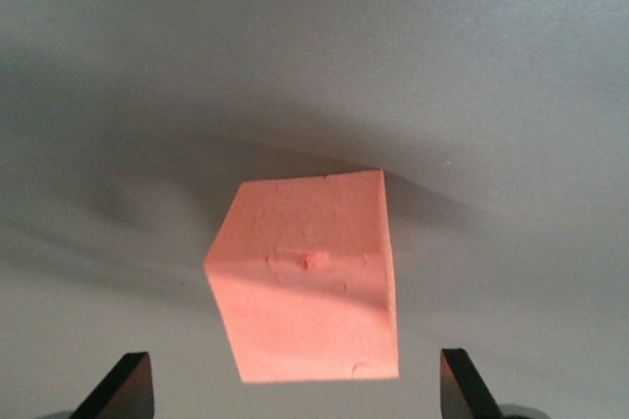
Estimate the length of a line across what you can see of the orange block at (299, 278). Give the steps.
True size ≈ 8.2 cm
Opposite edges: (291, 179), (309, 380)
Size in pixels = √((309 - 291)² + (380 - 179)²) = 202 px
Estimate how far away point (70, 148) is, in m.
0.22
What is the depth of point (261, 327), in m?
0.18
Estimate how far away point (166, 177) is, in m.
0.22
